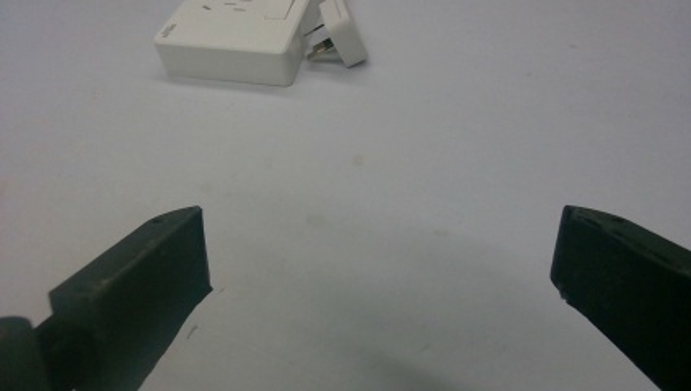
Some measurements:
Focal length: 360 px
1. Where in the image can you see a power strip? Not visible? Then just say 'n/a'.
(232, 38)
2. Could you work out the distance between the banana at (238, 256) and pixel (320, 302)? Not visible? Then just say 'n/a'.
n/a
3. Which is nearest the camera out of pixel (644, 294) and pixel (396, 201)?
Pixel (644, 294)
